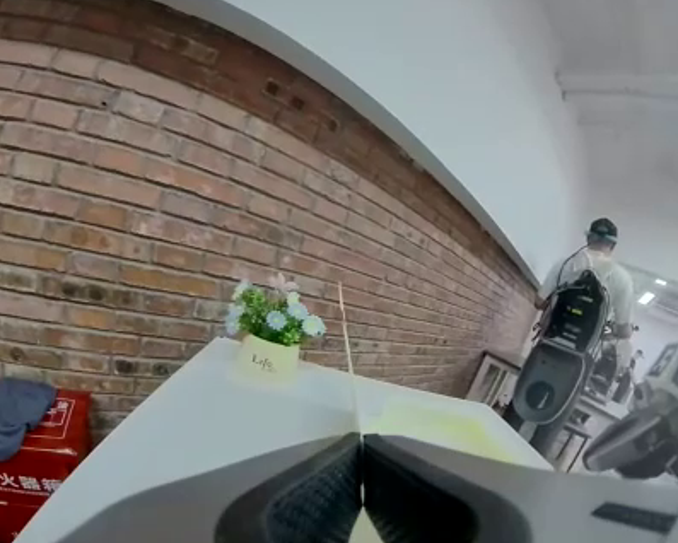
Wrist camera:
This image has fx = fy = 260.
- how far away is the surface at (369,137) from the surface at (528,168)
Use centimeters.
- About 103.6 cm
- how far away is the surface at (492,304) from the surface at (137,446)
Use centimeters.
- About 194.0 cm
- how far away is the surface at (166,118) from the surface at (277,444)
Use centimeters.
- About 68.2 cm
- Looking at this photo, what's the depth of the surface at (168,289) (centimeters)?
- About 56.4 cm
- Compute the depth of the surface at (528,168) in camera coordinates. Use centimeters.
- About 120.4 cm
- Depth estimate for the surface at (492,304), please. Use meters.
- About 1.635 m
